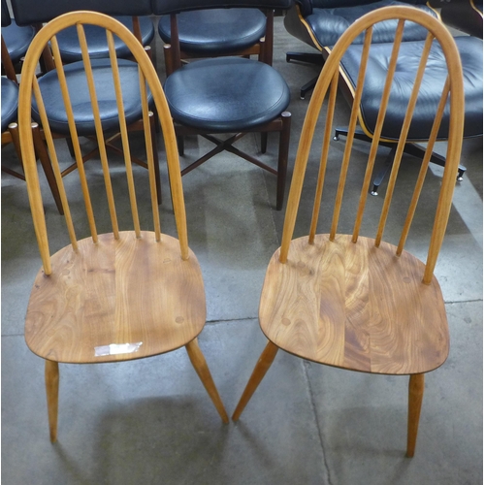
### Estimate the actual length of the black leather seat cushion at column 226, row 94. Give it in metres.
0.40

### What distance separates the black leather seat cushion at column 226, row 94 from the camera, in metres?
2.28

